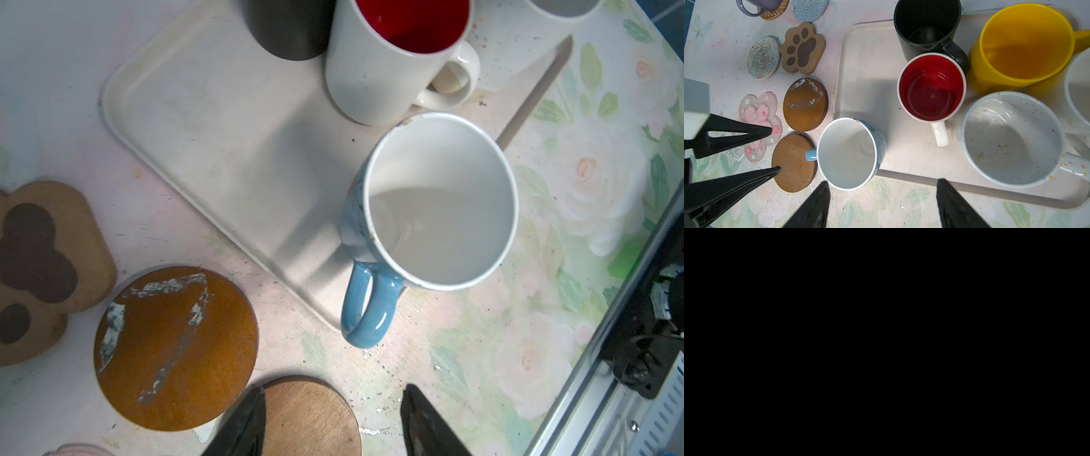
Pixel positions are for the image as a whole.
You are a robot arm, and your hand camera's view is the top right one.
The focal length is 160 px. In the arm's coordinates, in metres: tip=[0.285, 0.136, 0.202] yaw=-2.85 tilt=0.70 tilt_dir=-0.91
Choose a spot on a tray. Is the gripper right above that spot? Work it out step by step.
Tray: at (866, 62)
Going straight down, the gripper lands at: (911, 149)
Error right in the image: about -0.081 m
Error up in the image: about 0.158 m
Image right, in the arm's axes = (cos(yaw), sin(yaw)) = (cos(-2.85), sin(-2.85)) = (-0.958, -0.287)
Image up, in the arm's axes = (-sin(yaw), cos(yaw)) = (0.287, -0.958)
Move = error right * image right + error up * image up = -0.081 * (-0.958, -0.287) + 0.158 * (0.287, -0.958) = (0.123, -0.128) m
Target = tip + move = (0.285, 0.136) + (0.123, -0.128) = (0.408, 0.008) m
Distance to move = sqrt(0.123^2 + (-0.128)^2) = 0.178 m
Lined up (within 0.02 m)? 0.178 >= 0.02, so no
